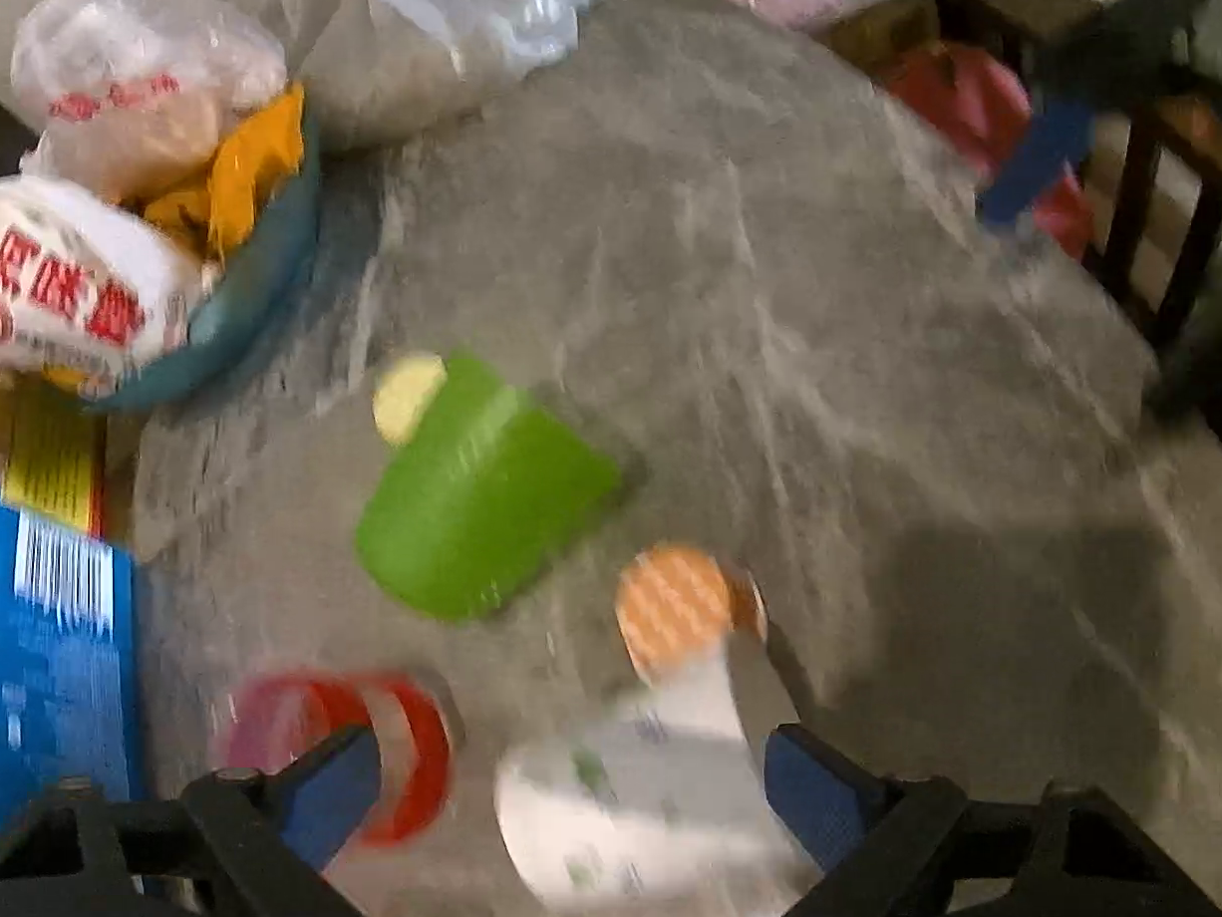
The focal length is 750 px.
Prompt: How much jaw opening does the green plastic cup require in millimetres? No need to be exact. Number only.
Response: 82

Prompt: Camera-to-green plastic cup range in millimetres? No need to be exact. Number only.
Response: 239

